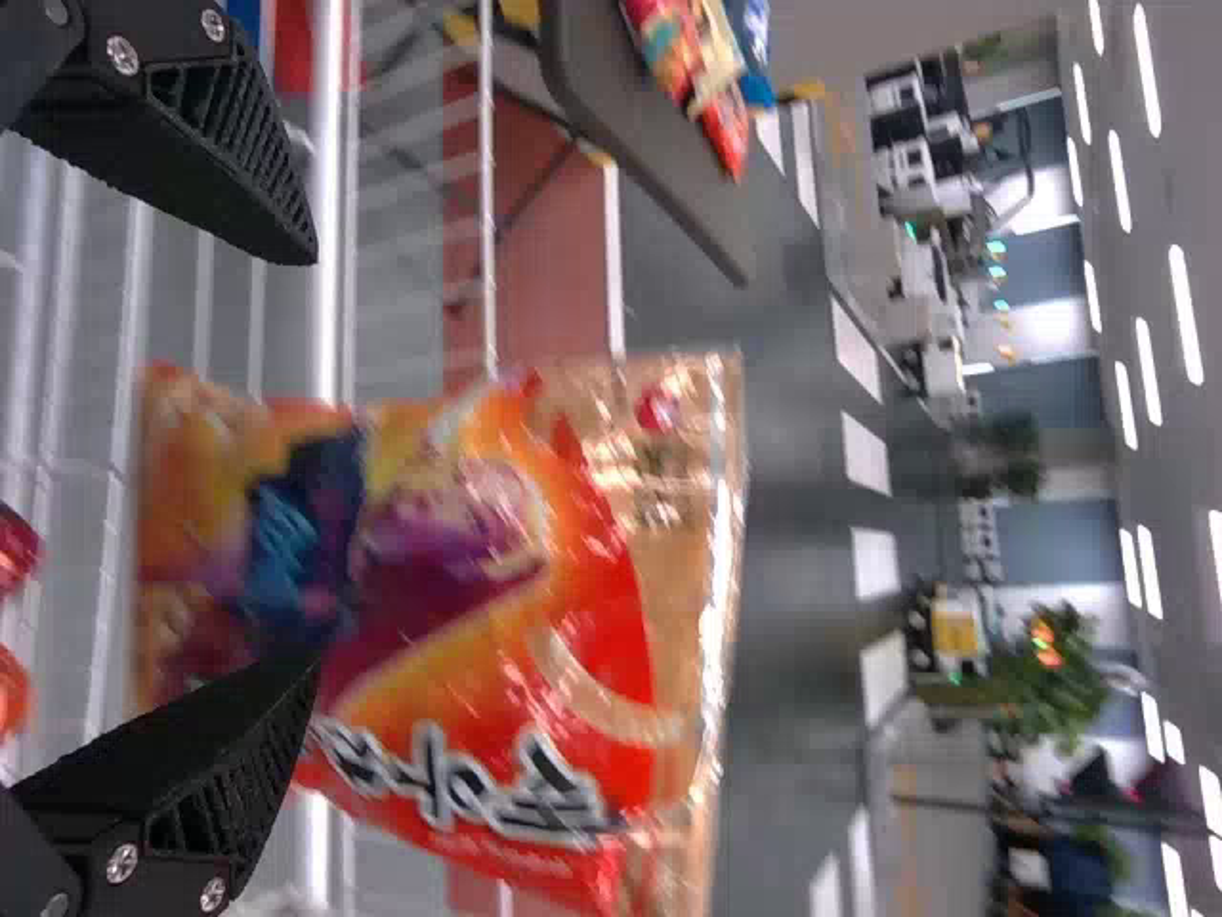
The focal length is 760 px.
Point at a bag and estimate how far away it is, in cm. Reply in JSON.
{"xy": [503, 558], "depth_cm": 20.3}
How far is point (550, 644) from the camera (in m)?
0.199
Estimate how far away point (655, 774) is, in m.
0.200
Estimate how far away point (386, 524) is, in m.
0.208
